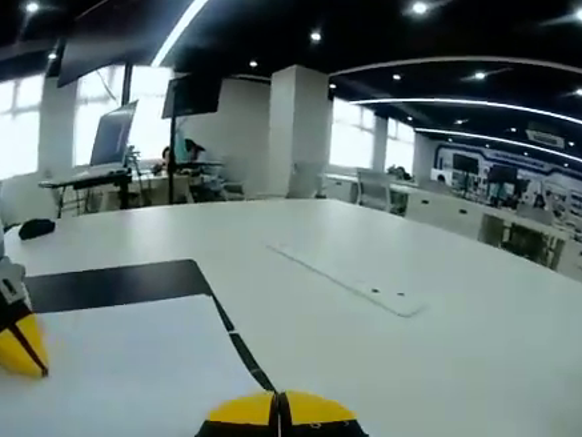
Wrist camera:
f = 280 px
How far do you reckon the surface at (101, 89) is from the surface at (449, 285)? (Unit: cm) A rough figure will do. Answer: 500 cm
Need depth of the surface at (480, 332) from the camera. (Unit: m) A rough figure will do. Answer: 0.24 m
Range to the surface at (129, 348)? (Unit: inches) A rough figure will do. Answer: 7 in
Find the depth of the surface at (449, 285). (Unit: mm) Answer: 360 mm
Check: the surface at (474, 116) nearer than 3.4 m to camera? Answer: no
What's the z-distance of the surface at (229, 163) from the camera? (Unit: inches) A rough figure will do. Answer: 187 in
